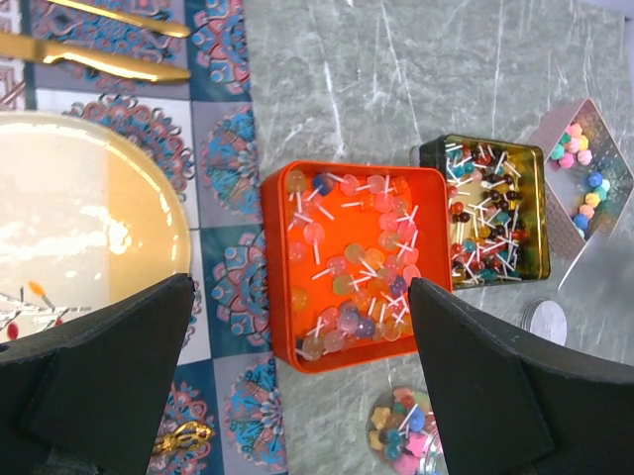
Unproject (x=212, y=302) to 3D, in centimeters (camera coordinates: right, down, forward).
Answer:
(-9.3, 5.6, 34.8)

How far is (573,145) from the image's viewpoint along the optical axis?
0.58 m

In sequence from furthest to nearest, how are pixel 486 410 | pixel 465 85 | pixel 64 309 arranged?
pixel 465 85 > pixel 64 309 > pixel 486 410

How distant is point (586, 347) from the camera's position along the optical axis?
59.9 cm

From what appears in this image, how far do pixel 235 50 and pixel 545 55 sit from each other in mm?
495

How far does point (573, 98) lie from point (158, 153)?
0.64m

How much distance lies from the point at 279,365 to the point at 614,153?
596 mm

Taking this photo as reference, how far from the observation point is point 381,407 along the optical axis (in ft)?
1.36

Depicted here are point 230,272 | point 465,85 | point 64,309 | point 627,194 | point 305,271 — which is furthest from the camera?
point 627,194

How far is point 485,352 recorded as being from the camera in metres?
0.08

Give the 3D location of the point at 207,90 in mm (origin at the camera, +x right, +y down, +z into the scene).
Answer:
(-98, -136, 351)

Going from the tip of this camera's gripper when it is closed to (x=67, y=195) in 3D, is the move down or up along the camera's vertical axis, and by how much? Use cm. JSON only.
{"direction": "up", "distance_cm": 5.2}

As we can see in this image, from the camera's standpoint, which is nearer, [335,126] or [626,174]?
[335,126]

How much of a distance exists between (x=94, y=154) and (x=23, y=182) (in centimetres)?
5.2

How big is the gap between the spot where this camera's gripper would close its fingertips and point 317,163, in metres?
0.21

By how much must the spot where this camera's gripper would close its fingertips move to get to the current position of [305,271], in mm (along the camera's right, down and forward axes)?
(-4, 14, 238)

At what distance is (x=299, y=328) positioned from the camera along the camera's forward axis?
1.250 ft

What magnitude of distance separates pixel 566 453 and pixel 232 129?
348 millimetres

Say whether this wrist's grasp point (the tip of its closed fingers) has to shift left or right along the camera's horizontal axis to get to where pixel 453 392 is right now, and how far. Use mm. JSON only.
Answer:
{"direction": "right", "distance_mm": 43}

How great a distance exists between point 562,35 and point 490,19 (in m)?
0.17

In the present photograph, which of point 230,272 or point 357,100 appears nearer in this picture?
point 230,272

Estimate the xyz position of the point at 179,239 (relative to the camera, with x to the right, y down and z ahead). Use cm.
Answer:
(-11.5, 0.0, 32.8)

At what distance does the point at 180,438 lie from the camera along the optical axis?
32.8cm

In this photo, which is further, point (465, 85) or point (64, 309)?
point (465, 85)

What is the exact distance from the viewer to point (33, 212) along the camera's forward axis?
28.5cm

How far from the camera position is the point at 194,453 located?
1.096ft

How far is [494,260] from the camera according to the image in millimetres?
489
